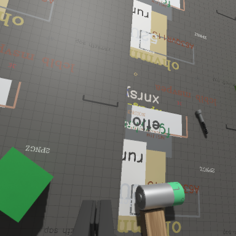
Question: Which is closer: the block at (x=13, y=184), the surface at (x=1, y=66)?
Answer: the block at (x=13, y=184)

Question: How long would a straight line from the bolt at (x=201, y=120) to the battery at (x=159, y=195) be?
Answer: about 13.3 centimeters

Question: Figure out whether the battery at (x=159, y=195) or the bolt at (x=201, y=120) is nearer the camera.
Answer: the battery

Question: What's the camera's distance to the surface at (x=7, y=160)?
Answer: about 16.7 centimeters

Question: Which sits in front relative to the camera, the surface at (x=72, y=6) or the surface at (x=176, y=36)?
Answer: the surface at (x=72, y=6)

Question: Depth of the surface at (x=210, y=216) from the viewer?
Answer: about 27.0 centimeters

